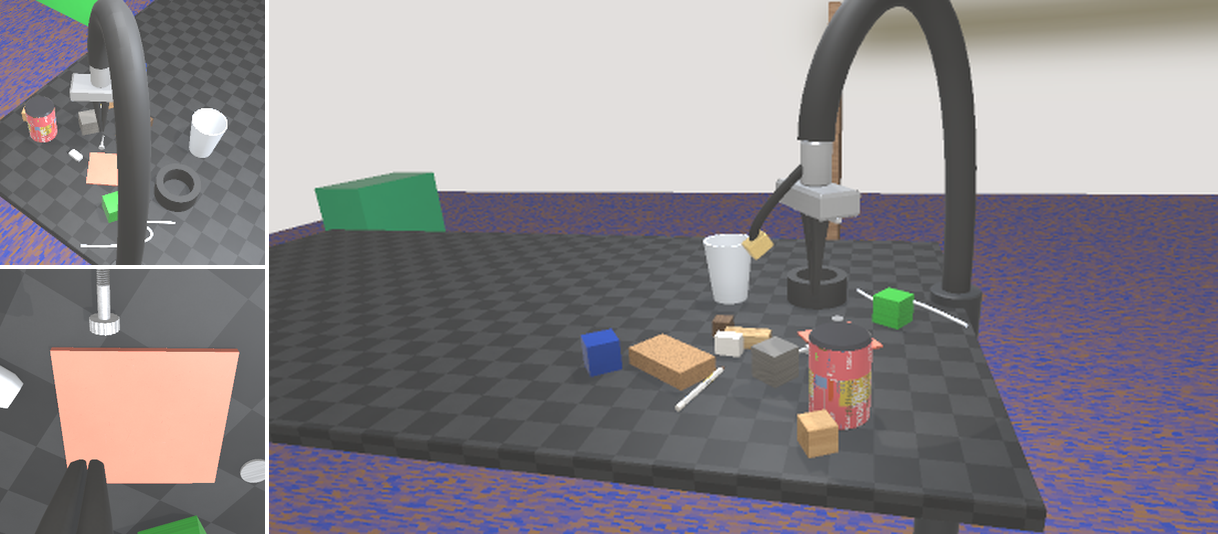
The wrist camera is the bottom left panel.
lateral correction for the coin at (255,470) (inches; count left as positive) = -3.5
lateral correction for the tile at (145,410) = right
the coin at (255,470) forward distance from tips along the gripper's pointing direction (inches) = 3.7
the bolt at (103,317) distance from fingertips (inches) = 3.3
